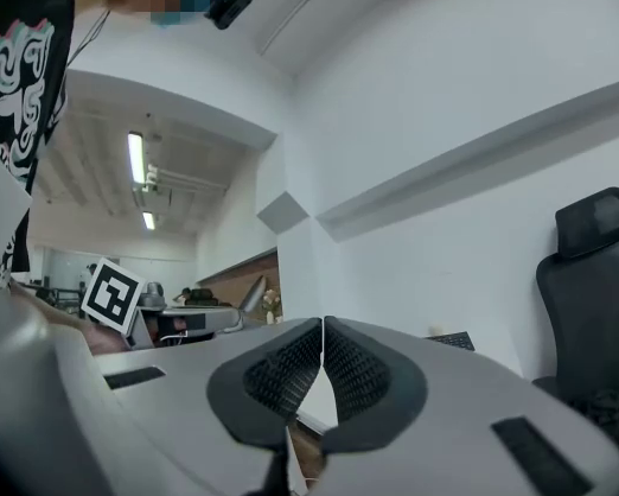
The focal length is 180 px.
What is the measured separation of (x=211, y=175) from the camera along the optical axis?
2.996 m

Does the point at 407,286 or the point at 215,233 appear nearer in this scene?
the point at 407,286

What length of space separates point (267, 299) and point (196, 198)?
11.136ft

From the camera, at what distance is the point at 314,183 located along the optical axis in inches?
43.45

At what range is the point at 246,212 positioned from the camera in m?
2.192

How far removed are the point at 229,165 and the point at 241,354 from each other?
355.9cm

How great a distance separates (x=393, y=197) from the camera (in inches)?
33.97

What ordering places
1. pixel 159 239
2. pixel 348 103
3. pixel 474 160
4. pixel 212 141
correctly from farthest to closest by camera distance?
pixel 159 239 → pixel 212 141 → pixel 348 103 → pixel 474 160

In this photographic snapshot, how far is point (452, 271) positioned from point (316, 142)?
1.127 meters

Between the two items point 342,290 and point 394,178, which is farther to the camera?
point 342,290

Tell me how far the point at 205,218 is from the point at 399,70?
516.3cm

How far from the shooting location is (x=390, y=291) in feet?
2.837

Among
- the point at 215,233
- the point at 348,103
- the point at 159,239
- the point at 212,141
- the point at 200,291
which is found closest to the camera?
the point at 348,103

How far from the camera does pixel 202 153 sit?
2568mm

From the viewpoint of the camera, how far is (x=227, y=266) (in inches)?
103.25

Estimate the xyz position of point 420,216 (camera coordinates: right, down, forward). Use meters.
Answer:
(0.527, -0.142, 0.754)

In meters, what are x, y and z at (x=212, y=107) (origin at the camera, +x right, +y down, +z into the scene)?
(-0.659, -0.905, 0.904)

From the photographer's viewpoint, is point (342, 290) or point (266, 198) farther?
point (266, 198)

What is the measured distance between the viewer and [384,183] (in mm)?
751

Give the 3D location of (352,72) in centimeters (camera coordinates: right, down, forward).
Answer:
(28.6, -120.9, 88.7)

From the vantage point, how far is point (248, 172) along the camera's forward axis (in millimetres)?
2326

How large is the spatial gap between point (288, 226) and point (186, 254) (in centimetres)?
564.3

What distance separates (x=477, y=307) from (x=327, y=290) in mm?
745
